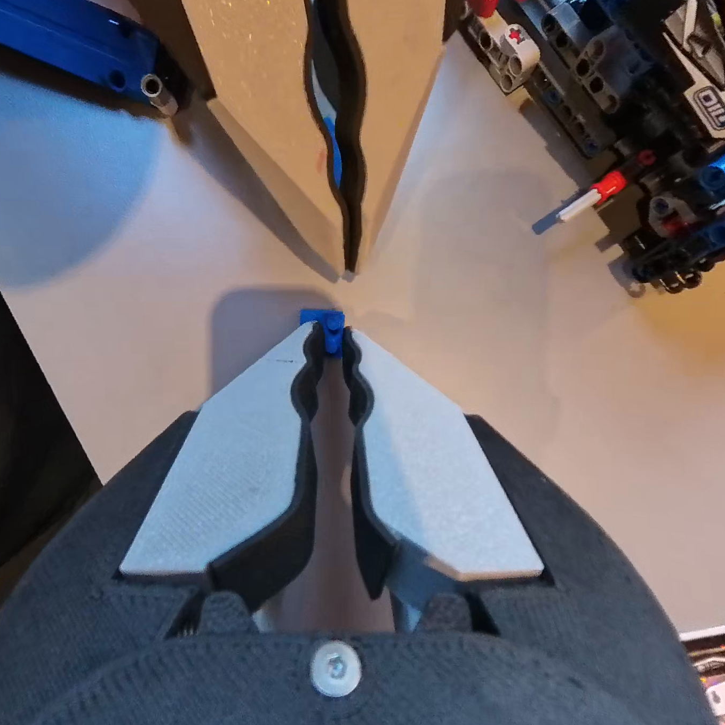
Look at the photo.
**The point at x=604, y=714 nearer to the lens than the point at x=325, y=571?**
yes

**what is distance of the point at x=651, y=415 to the camera
(in cm) A rough figure will do.**
17 cm

**For this image, determine the depth of the point at x=520, y=358. (in cm) A rough figure will do.**
17 cm

**Find the depth of the point at x=13, y=427. (in cm) A rough figure will do.**
17 cm

**From the camera, how far is the point at x=412, y=8? (in cm) A rough figure will do.**
10 cm

**How far off is the point at x=600, y=283 from whoever took this picture? (in cm) A rough figure will do.**
17 cm

